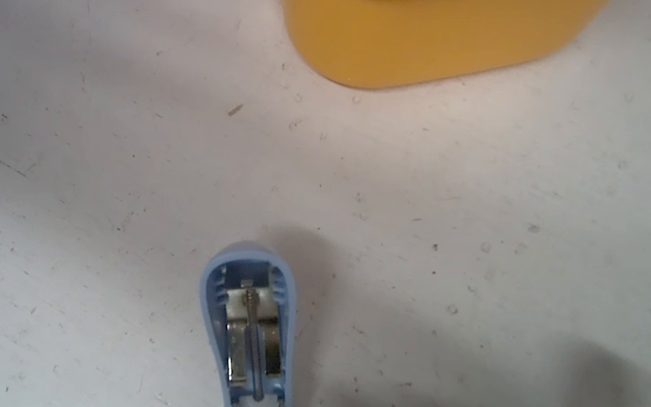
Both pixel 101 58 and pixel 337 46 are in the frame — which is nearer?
pixel 337 46

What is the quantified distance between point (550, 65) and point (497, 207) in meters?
0.076

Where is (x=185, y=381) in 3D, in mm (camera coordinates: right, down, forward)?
(-53, 63, 148)

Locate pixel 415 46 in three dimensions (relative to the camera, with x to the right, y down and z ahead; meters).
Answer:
(0.033, -0.055, 0.178)

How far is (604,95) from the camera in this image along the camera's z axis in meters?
0.216

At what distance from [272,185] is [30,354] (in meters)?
0.117

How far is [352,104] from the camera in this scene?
20.5 centimetres

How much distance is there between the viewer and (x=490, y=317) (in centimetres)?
16.8

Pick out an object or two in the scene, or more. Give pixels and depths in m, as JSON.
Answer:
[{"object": "blue stapler", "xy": [249, 293], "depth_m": 0.119}]

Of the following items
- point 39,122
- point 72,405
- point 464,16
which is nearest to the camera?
point 72,405

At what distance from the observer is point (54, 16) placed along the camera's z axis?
216mm

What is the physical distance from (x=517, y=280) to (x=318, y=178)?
8.8cm

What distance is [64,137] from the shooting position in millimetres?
187

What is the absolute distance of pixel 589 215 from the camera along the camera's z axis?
190 mm

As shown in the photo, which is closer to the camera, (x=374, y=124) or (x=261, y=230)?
(x=261, y=230)

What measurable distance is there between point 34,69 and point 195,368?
6.42 inches

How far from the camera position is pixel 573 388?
160mm

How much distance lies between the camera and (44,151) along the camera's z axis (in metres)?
0.183
